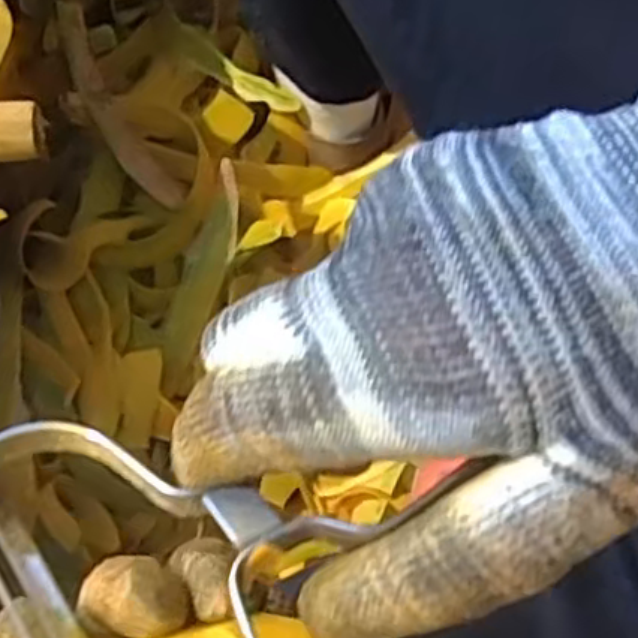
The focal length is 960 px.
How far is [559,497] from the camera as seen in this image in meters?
0.183

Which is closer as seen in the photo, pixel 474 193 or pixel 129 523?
pixel 474 193

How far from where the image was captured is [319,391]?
0.178 meters

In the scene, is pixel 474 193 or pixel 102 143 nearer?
pixel 474 193

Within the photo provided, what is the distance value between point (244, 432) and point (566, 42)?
253 mm

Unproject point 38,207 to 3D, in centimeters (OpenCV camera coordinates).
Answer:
(-20.6, -8.1, 68.5)

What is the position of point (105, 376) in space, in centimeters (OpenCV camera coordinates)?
(-15.4, 4.2, 67.2)

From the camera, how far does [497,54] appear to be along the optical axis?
1.255 feet

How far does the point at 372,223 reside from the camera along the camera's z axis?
0.191 m

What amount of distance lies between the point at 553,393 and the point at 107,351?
54.0 centimetres

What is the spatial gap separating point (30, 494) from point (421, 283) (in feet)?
1.798

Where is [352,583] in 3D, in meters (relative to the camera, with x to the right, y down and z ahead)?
(0.006, 0.052, 0.188)

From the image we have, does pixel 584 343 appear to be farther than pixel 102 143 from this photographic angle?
No

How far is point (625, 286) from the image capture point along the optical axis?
0.588ft

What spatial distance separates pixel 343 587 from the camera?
0.618 feet

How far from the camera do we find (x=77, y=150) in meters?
0.728

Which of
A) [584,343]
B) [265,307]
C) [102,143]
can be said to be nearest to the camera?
[584,343]

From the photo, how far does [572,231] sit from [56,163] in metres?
0.610

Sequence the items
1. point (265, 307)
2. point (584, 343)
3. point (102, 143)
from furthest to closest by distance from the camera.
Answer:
point (102, 143), point (265, 307), point (584, 343)

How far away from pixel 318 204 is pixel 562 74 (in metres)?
0.403

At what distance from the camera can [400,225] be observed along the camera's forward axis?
0.186 metres

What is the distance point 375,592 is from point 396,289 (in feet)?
0.194

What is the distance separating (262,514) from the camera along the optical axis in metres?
0.195
